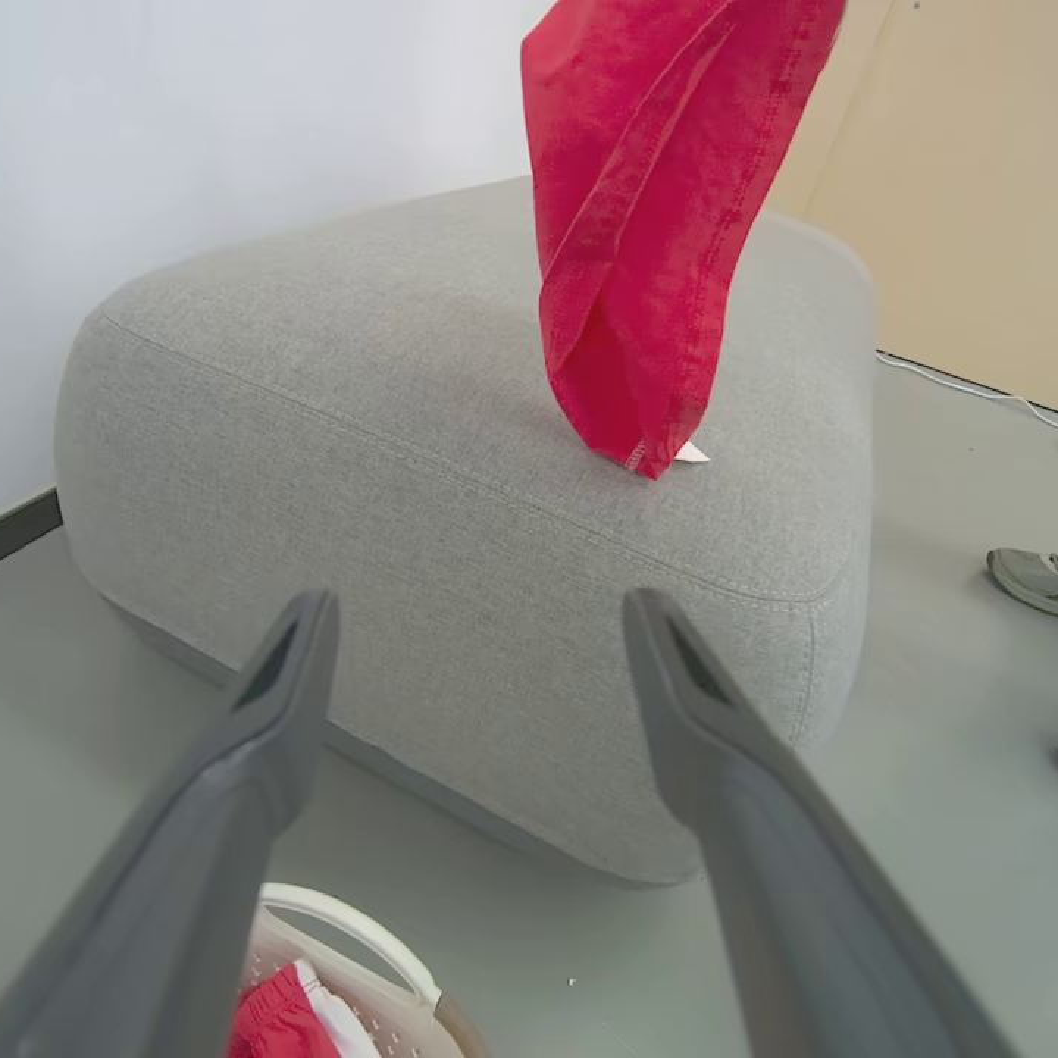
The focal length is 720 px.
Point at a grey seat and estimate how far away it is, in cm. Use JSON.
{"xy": [316, 438], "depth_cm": 41.5}
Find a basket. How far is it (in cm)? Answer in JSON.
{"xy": [396, 1019], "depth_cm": 34.5}
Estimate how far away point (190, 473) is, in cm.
44.8
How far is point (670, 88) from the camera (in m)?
0.26
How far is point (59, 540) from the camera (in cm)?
74.4
